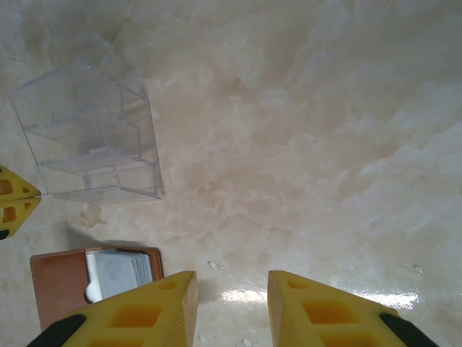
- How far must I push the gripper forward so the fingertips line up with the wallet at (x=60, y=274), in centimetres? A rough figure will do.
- around 16 centimetres
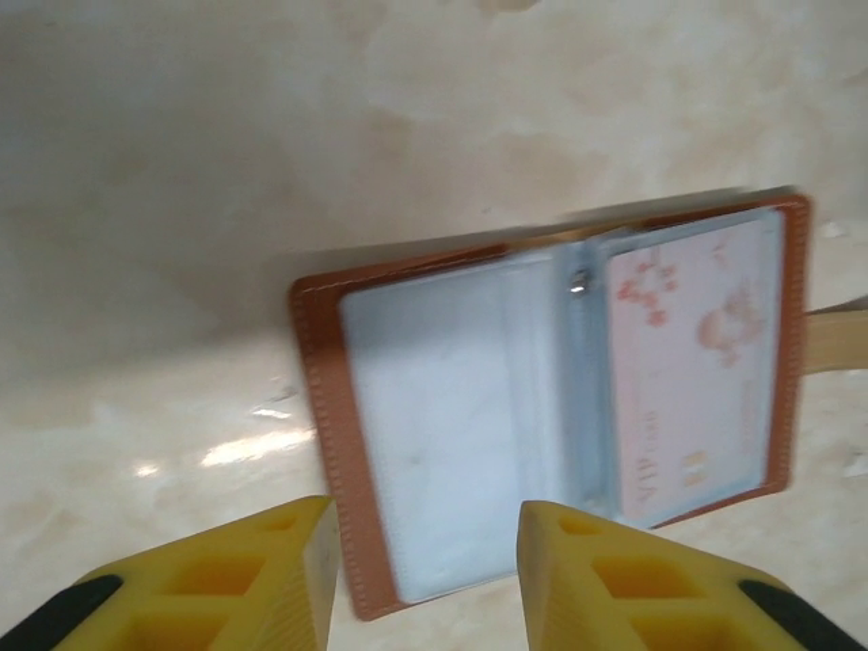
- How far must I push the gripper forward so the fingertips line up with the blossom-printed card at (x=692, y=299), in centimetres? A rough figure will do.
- around 7 centimetres
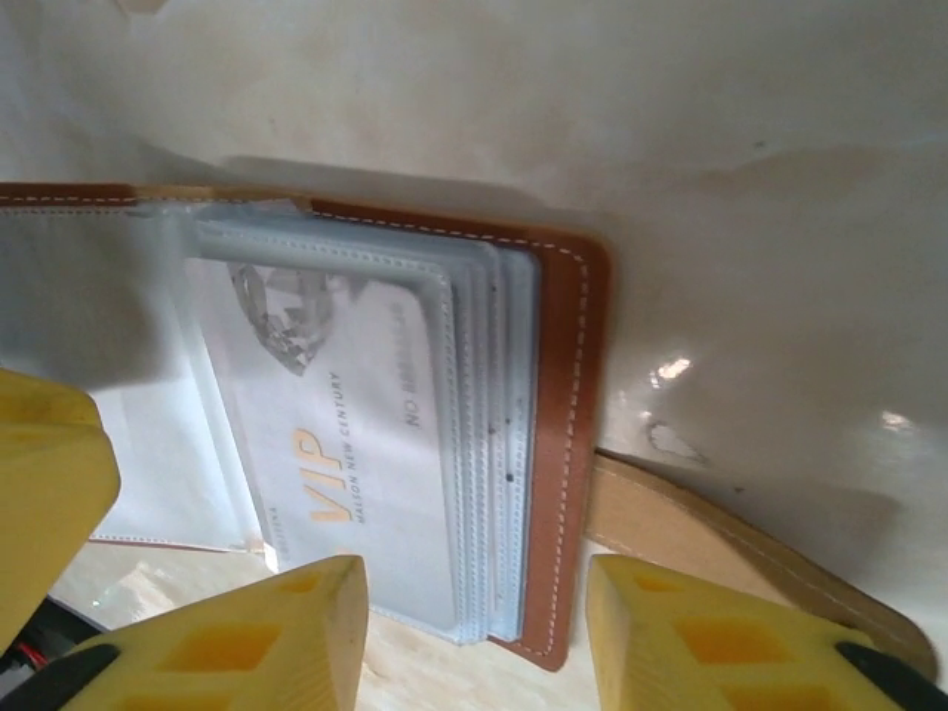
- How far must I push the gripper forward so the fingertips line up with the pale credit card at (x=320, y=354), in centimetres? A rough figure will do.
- around 3 centimetres
